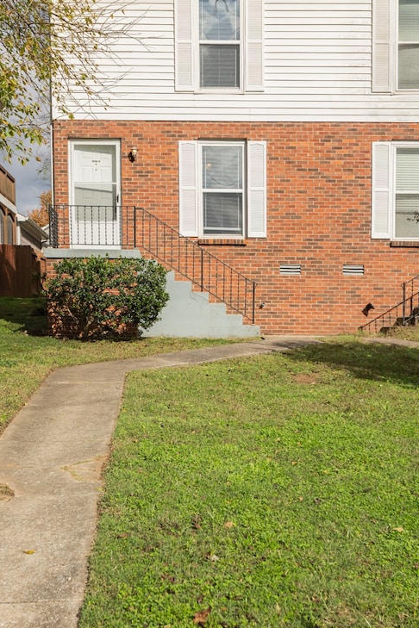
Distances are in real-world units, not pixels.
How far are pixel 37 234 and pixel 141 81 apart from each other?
23683 millimetres

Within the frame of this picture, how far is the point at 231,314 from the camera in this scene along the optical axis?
11499 mm

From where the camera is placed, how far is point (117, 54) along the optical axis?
38.6 ft

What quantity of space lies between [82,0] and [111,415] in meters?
7.87

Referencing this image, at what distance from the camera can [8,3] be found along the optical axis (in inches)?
302

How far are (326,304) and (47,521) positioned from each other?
365 inches

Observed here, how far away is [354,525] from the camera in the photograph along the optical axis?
10.8 feet

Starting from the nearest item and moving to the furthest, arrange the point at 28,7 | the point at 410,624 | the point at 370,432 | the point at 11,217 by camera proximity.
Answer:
1. the point at 410,624
2. the point at 370,432
3. the point at 28,7
4. the point at 11,217

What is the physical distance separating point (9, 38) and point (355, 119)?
6.92m

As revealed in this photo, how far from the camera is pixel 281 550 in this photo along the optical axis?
2.99 m

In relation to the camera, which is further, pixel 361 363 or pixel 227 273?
pixel 227 273

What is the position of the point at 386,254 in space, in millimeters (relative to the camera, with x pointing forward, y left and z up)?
(11982, -3531, 1187)

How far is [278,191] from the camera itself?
11.9 m

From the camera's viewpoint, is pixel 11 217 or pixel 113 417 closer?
pixel 113 417

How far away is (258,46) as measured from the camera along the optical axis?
11.8m

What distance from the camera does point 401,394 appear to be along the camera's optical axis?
21.3 feet

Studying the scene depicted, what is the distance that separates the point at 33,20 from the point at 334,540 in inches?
301

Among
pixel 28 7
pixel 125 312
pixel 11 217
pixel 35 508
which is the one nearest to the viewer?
pixel 35 508

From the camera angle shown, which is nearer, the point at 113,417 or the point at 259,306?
the point at 113,417

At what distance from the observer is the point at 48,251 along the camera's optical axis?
11.1 meters

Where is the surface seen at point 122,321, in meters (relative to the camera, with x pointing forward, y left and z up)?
(10.52, 1.51, -0.13)

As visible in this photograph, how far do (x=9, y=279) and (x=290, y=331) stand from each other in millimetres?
13338

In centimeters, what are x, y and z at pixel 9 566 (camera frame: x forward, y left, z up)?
(290, 95, -120)
